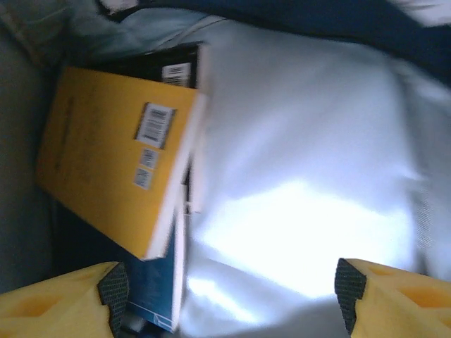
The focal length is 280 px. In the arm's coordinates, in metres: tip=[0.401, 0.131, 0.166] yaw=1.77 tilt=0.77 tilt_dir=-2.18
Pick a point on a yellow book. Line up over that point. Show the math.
Yellow book: pixel (113, 163)
Going straight down, the gripper lands at: (325, 230)
Offset right in the picture ≈ -0.174 m
Offset up in the picture ≈ 0.057 m
Picture right, in the arm's axes = (cos(yaw), sin(yaw)) = (cos(1.77), sin(1.77)) = (-0.198, 0.980)
Picture up, in the arm's axes = (-sin(yaw), cos(yaw)) = (-0.980, -0.198)
Move = offset right * picture right + offset up * picture up = -0.174 * (-0.198, 0.980) + 0.057 * (-0.980, -0.198) = (-0.021, -0.182) m
New position = tip + move = (0.401, 0.131) + (-0.021, -0.182) = (0.380, -0.051) m
Length of the move = sqrt((-0.021)^2 + (-0.182)^2) = 0.183 m
Already lined up (within 0.02 m)? 0.183 >= 0.02, so no
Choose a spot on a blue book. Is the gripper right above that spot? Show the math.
Blue book: pixel (151, 281)
Going straight down, the gripper lands at: (325, 230)
Offset right in the picture ≈ -0.145 m
Offset up in the picture ≈ -0.050 m
Picture right, in the arm's axes = (cos(yaw), sin(yaw)) = (cos(1.77), sin(1.77)) = (-0.198, 0.980)
Picture up, in the arm's axes = (-sin(yaw), cos(yaw)) = (-0.980, -0.198)
Move = offset right * picture right + offset up * picture up = -0.145 * (-0.198, 0.980) + (-0.050) * (-0.980, -0.198) = (0.078, -0.132) m
New position = tip + move = (0.401, 0.131) + (0.078, -0.132) = (0.479, -0.001) m
Length of the move = sqrt(0.078^2 + (-0.132)^2) = 0.153 m
Lined up (within 0.02 m)? 0.153 >= 0.02, so no
